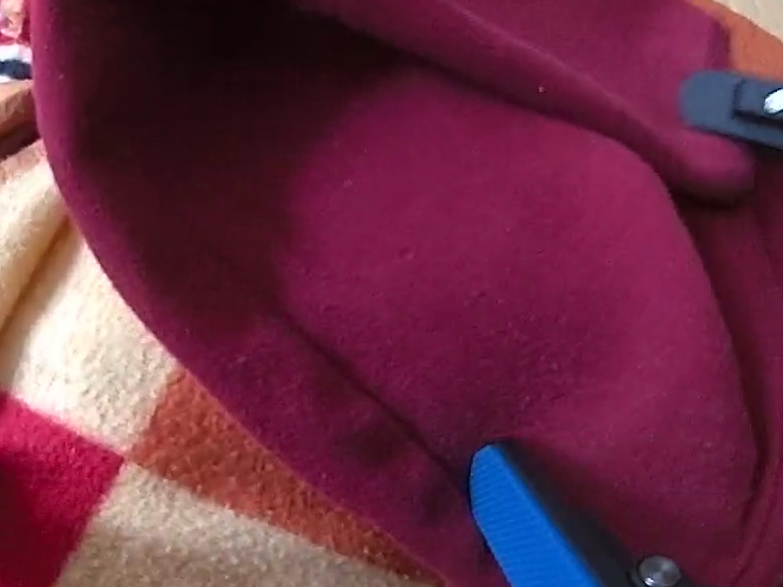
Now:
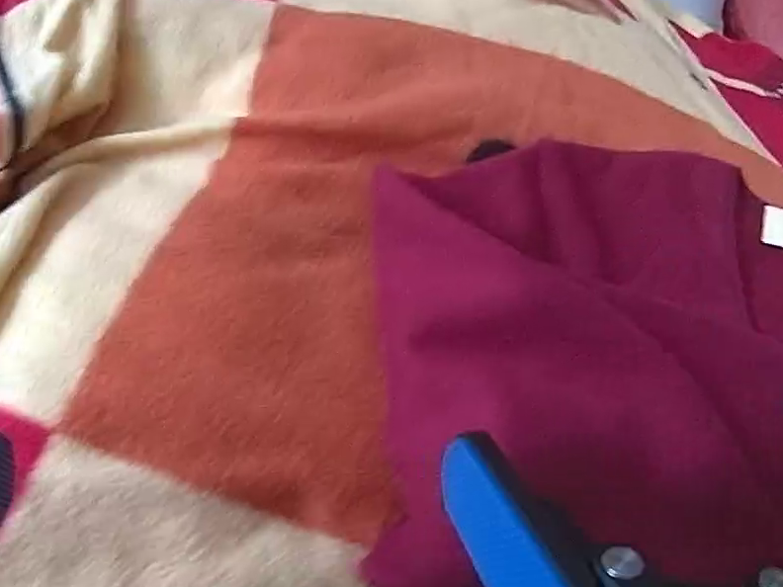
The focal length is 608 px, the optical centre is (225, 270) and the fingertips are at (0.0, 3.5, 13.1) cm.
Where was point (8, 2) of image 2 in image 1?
out of view
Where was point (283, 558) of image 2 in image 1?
out of view
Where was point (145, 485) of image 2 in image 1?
[256, 548]
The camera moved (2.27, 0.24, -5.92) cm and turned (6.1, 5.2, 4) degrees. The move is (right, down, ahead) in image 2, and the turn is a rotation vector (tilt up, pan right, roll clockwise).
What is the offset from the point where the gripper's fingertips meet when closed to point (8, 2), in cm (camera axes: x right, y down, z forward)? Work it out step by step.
In image 1: out of view, so can't triangulate
Estimated depth ≈ 27.5 cm
Right of the camera ≈ -11.1 cm
Down from the camera ≈ -13.7 cm
From the fingertips = (right, down, depth) - fingertips = (-11.1, -13.7, 27.5) - (0.0, 3.5, 13.1) = (-11.1, -17.2, 14.4) cm
Is that point where the fingertips would close? no
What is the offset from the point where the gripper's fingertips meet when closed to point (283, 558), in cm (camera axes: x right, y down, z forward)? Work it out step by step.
In image 1: out of view, so can't triangulate
Estimated depth ≈ 15.4 cm
Right of the camera ≈ 1.6 cm
Down from the camera ≈ 8.0 cm
From the fingertips = (right, down, depth) - fingertips = (1.6, 8.0, 15.4) - (0.0, 3.5, 13.1) = (1.6, 4.5, 2.3) cm
Is that point where the fingertips would close? no
